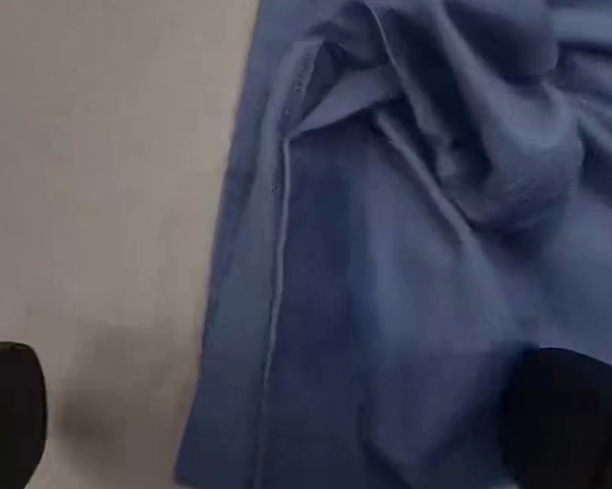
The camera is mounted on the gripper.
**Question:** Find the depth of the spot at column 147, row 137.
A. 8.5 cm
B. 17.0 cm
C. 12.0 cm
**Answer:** C

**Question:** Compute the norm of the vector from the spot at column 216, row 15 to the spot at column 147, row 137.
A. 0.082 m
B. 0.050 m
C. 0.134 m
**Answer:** B

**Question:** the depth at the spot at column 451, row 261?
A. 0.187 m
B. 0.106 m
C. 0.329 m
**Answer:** B

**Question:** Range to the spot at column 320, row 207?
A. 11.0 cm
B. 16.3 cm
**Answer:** A

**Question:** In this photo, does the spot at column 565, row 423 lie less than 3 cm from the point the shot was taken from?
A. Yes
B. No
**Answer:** B

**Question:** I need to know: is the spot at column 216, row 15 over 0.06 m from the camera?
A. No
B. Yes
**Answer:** B

